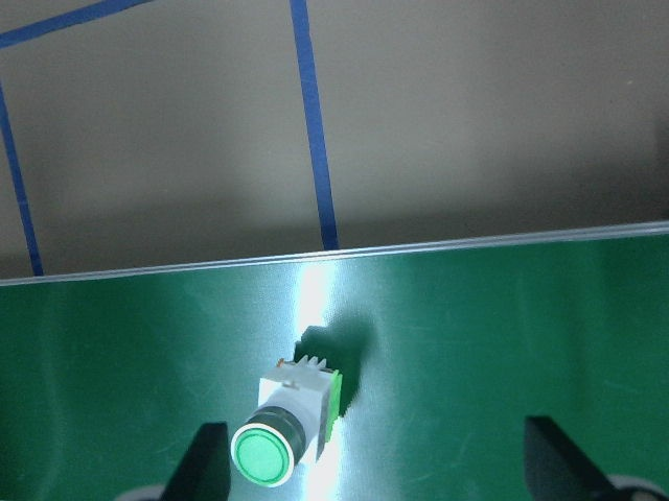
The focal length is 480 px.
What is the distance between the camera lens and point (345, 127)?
283 millimetres

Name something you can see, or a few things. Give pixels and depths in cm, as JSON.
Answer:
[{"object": "button", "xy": [289, 422], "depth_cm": 22.0}]

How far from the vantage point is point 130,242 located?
0.340 m

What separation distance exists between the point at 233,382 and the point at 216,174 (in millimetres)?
132

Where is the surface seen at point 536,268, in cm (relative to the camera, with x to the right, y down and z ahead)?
(8.5, 0.8, 20.8)

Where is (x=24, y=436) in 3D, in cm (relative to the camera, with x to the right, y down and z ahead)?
(-20.4, 12.2, 31.2)

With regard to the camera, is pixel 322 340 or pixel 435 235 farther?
pixel 435 235

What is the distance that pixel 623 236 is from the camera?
0.641 feet

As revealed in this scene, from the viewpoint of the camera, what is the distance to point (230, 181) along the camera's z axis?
0.310m

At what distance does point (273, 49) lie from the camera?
0.943 ft

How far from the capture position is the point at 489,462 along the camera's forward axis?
22.9 cm

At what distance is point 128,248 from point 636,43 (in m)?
0.329

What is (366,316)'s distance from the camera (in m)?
0.235

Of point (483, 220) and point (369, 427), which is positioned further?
point (483, 220)

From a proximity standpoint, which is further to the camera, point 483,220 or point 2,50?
point 2,50

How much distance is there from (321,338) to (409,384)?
0.049 meters

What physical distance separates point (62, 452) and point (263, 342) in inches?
6.57

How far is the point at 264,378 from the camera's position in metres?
0.236
